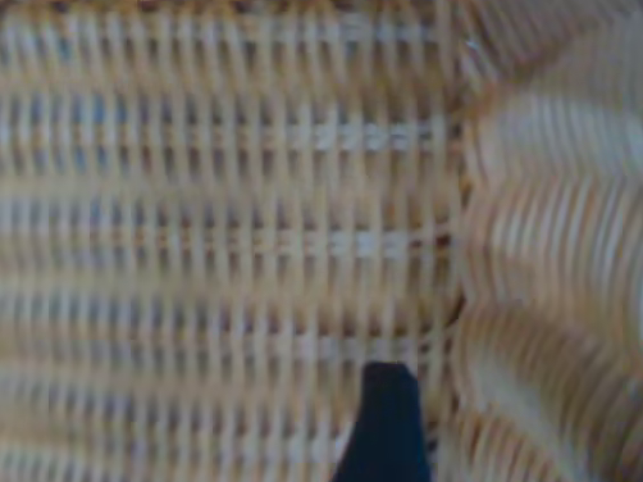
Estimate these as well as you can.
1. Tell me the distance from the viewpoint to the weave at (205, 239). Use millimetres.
~189 mm.
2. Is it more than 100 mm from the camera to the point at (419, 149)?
Yes.
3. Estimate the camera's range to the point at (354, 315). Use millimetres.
~184 mm.
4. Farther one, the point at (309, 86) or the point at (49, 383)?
The point at (49, 383).
